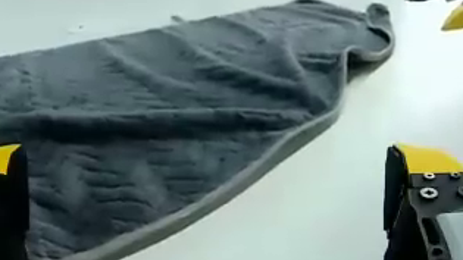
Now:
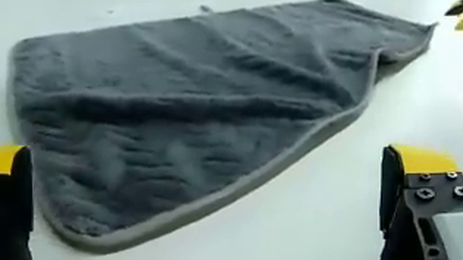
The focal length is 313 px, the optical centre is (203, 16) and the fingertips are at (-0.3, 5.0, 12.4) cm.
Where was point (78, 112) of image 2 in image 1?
[43, 133]
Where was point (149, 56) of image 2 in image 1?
[116, 72]
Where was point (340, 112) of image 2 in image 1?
[311, 120]
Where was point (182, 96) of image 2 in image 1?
[147, 112]
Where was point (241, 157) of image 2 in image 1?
[205, 175]
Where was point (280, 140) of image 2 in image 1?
[246, 154]
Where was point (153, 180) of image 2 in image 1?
[113, 201]
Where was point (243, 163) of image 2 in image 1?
[206, 181]
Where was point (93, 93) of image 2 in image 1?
[58, 113]
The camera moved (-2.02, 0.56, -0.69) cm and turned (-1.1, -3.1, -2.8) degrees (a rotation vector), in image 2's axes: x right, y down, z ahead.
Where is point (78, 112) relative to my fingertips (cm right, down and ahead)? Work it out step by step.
In image 1: (43, 133)
Lens distortion: too large to triangulate
Depth by eye ~ 23.1 cm
Right of the camera ~ -10.2 cm
Down from the camera ~ 7.8 cm
Offset = (right, down, depth) - fingertips = (-10.2, 7.8, 23.1) - (-0.3, 5.0, 12.4) = (-9.9, 2.8, 10.7) cm
Between the fingers? no
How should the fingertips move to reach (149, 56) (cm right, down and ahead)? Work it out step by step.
In image 1: (116, 72)
Lens distortion: too large to triangulate
Depth by eye ~ 36.3 cm
Right of the camera ~ -6.5 cm
Down from the camera ~ 4.8 cm
Offset = (right, down, depth) - fingertips = (-6.5, 4.8, 36.3) - (-0.3, 5.0, 12.4) = (-6.2, -0.2, 23.9) cm
Between the fingers? no
